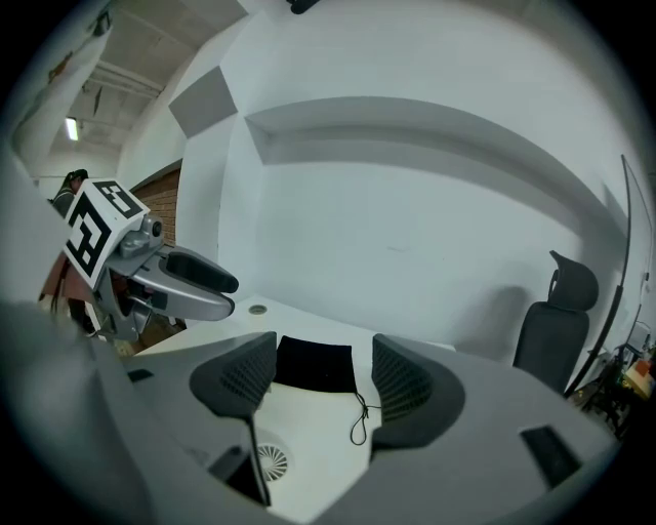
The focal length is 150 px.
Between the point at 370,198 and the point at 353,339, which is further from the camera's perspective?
the point at 370,198

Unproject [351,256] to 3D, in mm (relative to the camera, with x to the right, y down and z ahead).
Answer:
(86, -6, 570)

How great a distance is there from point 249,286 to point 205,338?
36.5 cm

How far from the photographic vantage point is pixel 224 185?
1.545 ft

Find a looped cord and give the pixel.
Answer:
(359, 420)

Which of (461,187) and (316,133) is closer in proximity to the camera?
(461,187)

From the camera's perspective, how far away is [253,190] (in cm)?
60.3

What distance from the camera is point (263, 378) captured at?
0.228ft

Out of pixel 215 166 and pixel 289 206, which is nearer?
pixel 215 166

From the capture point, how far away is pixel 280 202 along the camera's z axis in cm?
61.7

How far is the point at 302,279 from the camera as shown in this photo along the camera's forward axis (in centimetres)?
63.6

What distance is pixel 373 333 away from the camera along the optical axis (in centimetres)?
49.9

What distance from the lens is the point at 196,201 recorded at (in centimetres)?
39.7

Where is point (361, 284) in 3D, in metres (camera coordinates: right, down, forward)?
(0.127, 0.100, 0.573)

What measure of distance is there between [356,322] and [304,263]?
0.322 metres

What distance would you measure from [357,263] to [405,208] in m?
0.261

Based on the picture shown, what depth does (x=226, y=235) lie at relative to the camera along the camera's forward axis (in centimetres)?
52.6

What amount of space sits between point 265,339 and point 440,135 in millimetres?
747
